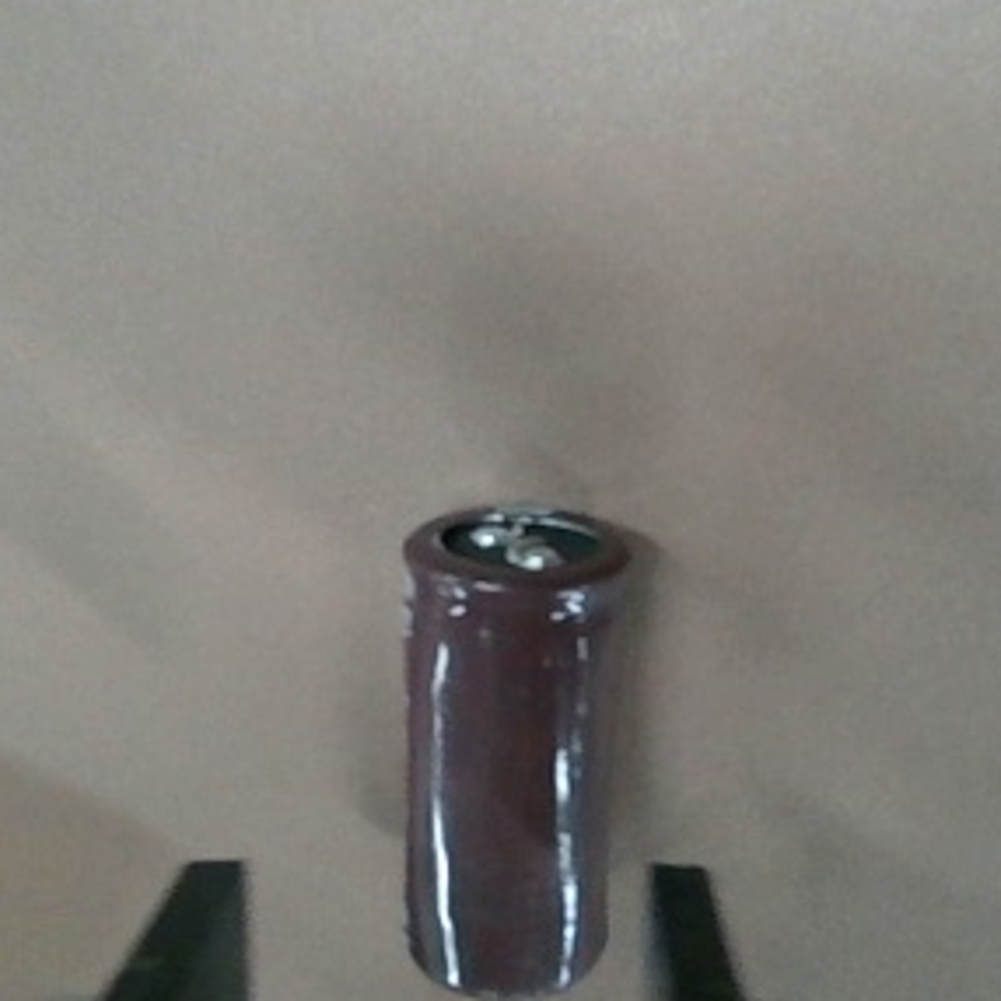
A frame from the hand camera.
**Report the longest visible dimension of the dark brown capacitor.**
6.4 cm

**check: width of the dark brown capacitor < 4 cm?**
yes

